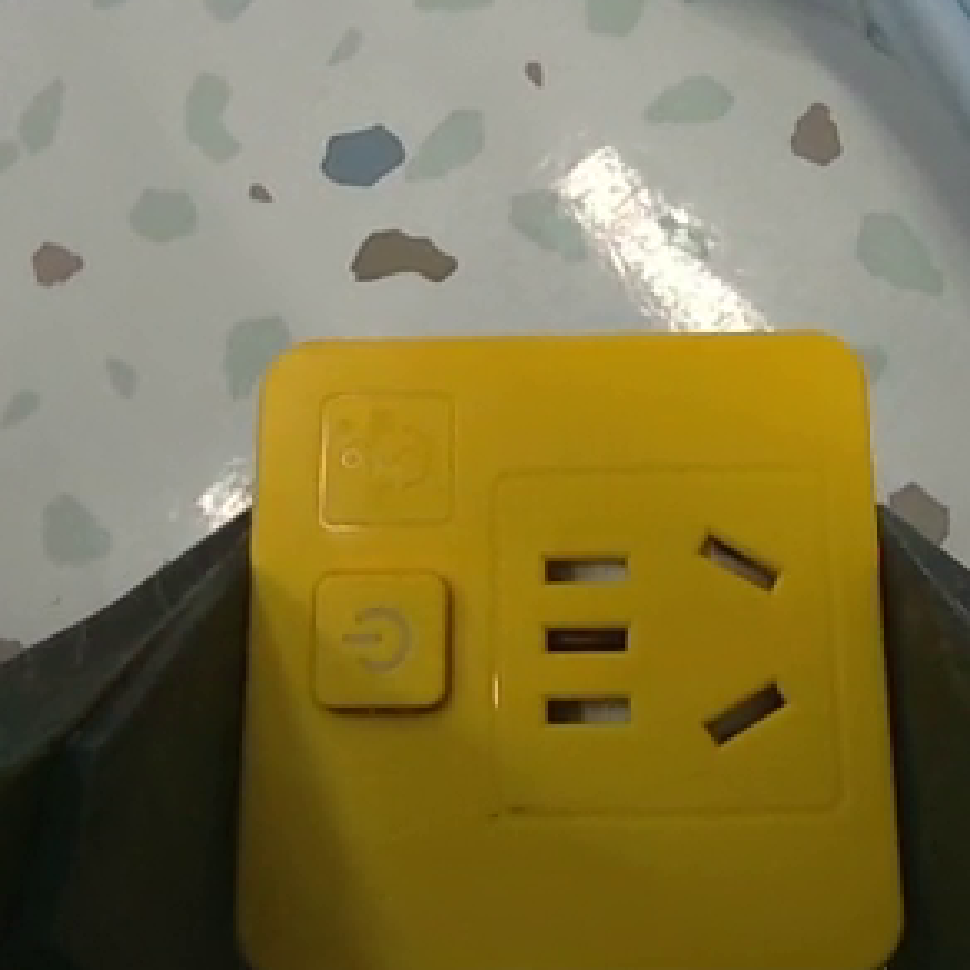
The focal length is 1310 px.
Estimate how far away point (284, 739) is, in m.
0.115
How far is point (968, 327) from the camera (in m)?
0.191
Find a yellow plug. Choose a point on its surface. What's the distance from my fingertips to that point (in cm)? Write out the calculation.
Where the fingertips would meet: at (565, 539), depth ≈ 14.9 cm
Yellow plug: at (569, 735), depth ≈ 11.6 cm
Ahead = object depth - fingertip depth = 11.6 - 14.9 = -3.3 cm
Right of the fingertips ≈ 0.1 cm
Down from the fingertips ≈ 1.4 cm
Distance = √(ahead² + right² + down²) = √((-3.3)² + 0.1² + 1.4²) = 3.6 cm
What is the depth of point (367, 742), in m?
0.116
